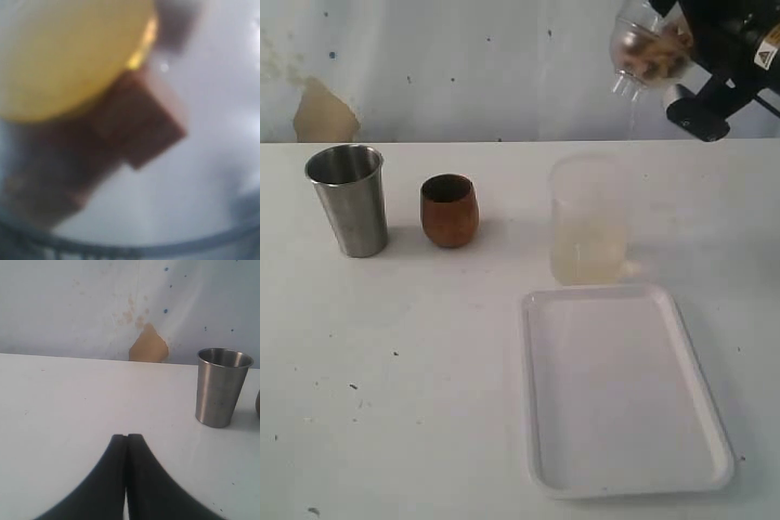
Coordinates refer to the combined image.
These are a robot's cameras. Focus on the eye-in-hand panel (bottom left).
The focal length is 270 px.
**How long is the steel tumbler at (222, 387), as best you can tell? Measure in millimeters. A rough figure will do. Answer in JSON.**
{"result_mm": 144}

